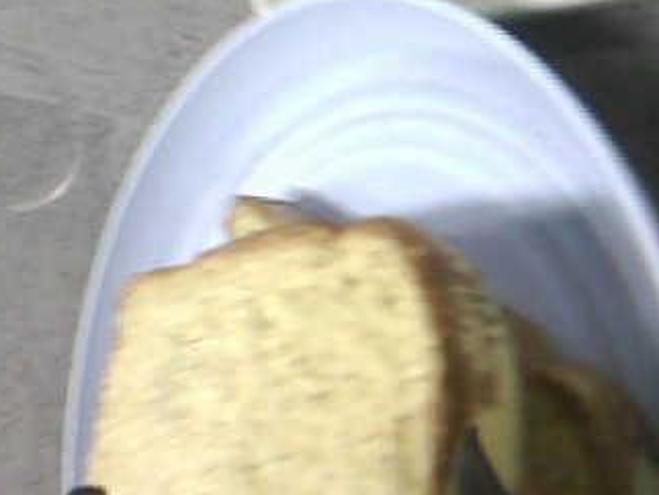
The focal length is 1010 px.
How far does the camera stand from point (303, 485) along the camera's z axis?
6.44 inches

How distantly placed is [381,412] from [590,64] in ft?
0.289

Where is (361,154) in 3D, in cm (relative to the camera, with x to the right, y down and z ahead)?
(0.8, -2.2, 24.4)

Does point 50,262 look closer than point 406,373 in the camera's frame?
No

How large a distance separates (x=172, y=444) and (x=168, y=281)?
4.3 cm

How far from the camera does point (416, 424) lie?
0.494 ft

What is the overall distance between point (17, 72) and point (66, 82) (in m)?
0.059

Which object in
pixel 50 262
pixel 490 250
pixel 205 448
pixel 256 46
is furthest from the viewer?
pixel 50 262

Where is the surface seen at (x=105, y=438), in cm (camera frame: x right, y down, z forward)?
(-5.1, 4.4, 22.7)

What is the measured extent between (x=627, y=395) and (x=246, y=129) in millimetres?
128

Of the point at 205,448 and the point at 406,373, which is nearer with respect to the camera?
the point at 406,373

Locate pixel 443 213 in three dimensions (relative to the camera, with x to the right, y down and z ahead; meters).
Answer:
(0.025, -0.007, 0.228)

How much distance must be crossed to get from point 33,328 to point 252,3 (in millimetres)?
190

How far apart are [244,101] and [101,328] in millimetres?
92

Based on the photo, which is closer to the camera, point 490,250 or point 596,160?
point 596,160

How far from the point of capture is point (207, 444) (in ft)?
0.626

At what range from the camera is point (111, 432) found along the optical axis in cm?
22.6

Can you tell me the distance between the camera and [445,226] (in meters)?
0.228

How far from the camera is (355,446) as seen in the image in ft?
0.519

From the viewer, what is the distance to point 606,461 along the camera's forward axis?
0.165 metres

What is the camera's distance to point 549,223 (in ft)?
0.674

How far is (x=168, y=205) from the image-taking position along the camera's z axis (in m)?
0.291

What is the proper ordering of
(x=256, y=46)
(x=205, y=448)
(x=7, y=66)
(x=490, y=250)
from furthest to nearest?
(x=7, y=66), (x=256, y=46), (x=490, y=250), (x=205, y=448)
